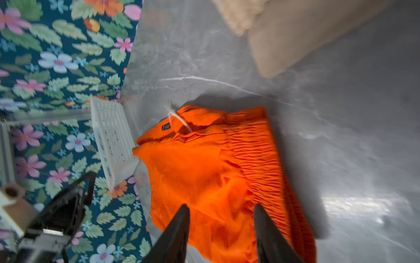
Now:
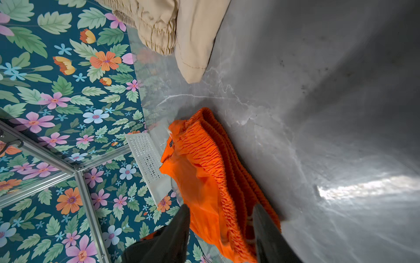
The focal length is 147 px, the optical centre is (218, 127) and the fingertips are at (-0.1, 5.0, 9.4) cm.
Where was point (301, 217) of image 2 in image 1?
[343, 240]
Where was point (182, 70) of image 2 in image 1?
[261, 60]
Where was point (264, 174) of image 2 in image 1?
[312, 191]
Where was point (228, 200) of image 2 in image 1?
[279, 212]
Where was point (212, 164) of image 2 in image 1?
[261, 169]
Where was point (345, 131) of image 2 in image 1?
out of view
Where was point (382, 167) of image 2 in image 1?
out of view
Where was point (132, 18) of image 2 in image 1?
out of view
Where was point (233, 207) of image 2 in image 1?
[287, 221]
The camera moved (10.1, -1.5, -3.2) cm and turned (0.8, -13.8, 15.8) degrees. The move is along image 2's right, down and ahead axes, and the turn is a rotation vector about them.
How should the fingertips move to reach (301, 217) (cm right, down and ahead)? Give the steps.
Match in image 1: (343, 240)
Lens distortion: small
Without the rotation = (343, 240) rotated by (-0.8, 13.8, -15.8) degrees = (465, 225)
Shift in x = 465 - 301 = 164 px
Pixels from centre = 465 - 218 = 247 px
Depth = (focal length × move right - pixels from centre × move ahead) / shift = (147 × 10.1 - 247 × (-3.2)) / 164 = (1484.7 - (-790.4)) / 164 = 2275.1 / 164 = 13.9 cm
Right of the camera ≈ 7.8 cm
Down from the camera ≈ 8.1 cm
Offset = (right, down, depth) - fingertips = (7.8, 8.1, 13.9) - (-0.1, 5.0, 9.4) = (7.9, 3.1, 4.5) cm
Would the fingertips close on that exact spot? no
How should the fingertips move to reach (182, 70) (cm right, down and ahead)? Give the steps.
Match in image 1: (261, 60)
Lens distortion: small
Without the rotation = (261, 60) rotated by (-0.8, 13.8, -15.8) degrees = (280, 42)
Shift in x = 280 - 182 = 98 px
Pixels from centre = 280 - 218 = 62 px
Depth = (focal length × move right - pixels from centre × move ahead) / shift = (147 × 10.1 - 62 × (-3.2)) / 98 = (1484.7 - (-198.4)) / 98 = 1683.1 / 98 = 17.2 cm
Right of the camera ≈ -4.3 cm
Down from the camera ≈ -6.3 cm
Offset = (right, down, depth) - fingertips = (-4.3, -6.3, 17.2) - (-0.1, 5.0, 9.4) = (-4.2, -11.3, 7.8) cm
Would the fingertips close on that exact spot? no
